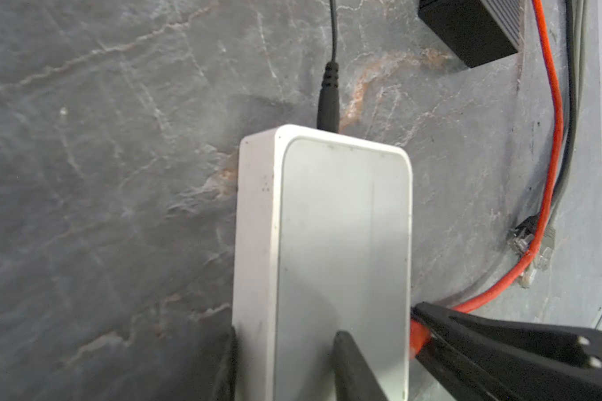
Prompt: How far across, left or right, is the white switch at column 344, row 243 from the jaws?
Response: Right 0.9 inches

Prompt: How far across, left or right, is the black power lead from the jaws?
Response: Right 0.8 inches

